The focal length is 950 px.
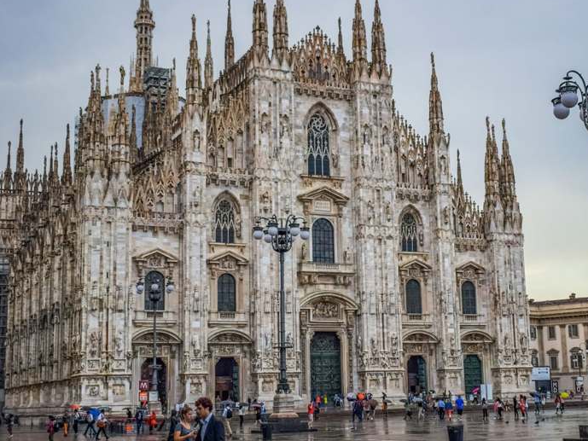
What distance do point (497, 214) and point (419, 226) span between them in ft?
17.8

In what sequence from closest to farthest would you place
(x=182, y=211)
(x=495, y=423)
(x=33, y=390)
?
(x=495, y=423) → (x=182, y=211) → (x=33, y=390)

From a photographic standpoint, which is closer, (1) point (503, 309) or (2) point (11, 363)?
(1) point (503, 309)

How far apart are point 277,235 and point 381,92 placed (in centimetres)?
2788

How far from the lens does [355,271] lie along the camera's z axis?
5745 centimetres

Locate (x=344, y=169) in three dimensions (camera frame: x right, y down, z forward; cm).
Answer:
(312, -317, 5901)

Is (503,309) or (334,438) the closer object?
(334,438)

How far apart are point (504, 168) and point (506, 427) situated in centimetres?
3127

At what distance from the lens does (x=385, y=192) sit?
58496 mm

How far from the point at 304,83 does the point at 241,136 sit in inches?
210

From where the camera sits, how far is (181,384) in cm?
5261

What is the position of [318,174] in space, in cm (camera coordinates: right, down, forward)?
(152, -283, 5856)

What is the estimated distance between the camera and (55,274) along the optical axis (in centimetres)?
6165

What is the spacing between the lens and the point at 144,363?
52.7 metres

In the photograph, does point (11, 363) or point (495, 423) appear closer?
point (495, 423)

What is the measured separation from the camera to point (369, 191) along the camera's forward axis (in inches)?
2289

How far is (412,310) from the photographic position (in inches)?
2336

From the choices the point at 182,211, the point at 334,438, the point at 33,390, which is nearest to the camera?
the point at 334,438

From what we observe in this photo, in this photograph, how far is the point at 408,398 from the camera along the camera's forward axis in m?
55.7

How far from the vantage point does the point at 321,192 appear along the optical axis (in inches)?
2263

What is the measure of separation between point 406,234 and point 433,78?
1045 cm

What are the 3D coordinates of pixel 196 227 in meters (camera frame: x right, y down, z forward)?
(-5.40, 0.38, 53.70)

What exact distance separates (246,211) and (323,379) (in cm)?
1113
